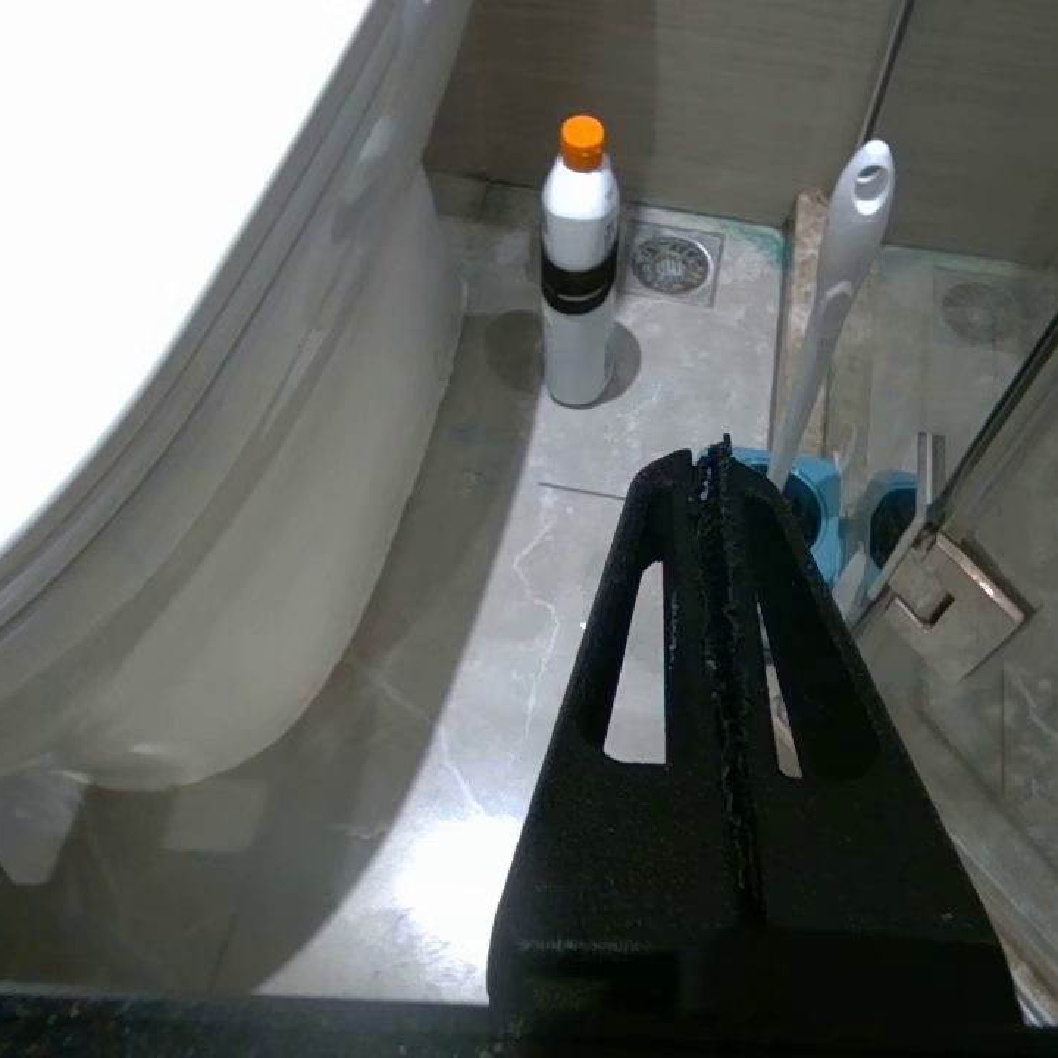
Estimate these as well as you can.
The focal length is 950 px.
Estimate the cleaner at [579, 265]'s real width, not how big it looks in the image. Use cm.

5.6 centimeters

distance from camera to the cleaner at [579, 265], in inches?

27.2 inches

